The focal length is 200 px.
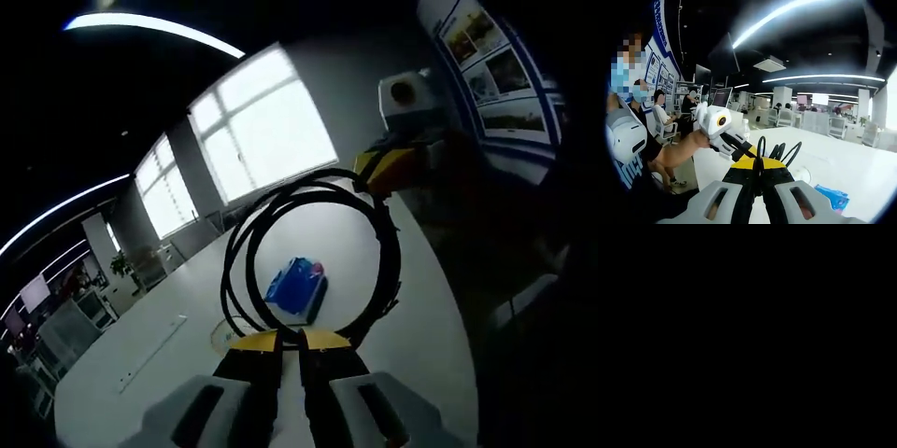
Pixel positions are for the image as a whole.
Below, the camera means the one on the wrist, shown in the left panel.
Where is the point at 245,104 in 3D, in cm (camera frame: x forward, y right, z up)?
(217.2, -65.8, 176.4)

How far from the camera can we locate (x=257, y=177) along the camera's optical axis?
260.1 cm

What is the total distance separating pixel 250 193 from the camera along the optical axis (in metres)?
2.71

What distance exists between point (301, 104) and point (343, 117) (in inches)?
21.29

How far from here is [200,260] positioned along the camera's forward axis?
0.93m

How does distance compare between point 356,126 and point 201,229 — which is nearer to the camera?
point 201,229

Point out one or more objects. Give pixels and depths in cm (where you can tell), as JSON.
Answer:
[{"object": "windows", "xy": [257, 130]}, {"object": "white desk", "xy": [411, 318], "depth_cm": 20.7}, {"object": "coiled black cable", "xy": [310, 257]}, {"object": "blue packet", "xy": [294, 284], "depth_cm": 33.0}]

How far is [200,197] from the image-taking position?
3.00m

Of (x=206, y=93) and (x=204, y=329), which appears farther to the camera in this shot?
(x=206, y=93)

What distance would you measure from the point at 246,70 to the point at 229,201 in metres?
2.01

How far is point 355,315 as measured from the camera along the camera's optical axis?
0.26 metres

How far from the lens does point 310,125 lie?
206.4cm

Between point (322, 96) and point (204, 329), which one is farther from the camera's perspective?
point (322, 96)

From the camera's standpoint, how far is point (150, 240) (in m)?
3.99

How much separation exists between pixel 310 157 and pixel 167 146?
2756 millimetres

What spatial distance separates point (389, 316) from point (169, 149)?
3974mm

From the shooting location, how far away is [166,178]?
315.9 cm

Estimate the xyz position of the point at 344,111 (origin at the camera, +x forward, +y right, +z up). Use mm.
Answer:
(1798, 533, 1361)
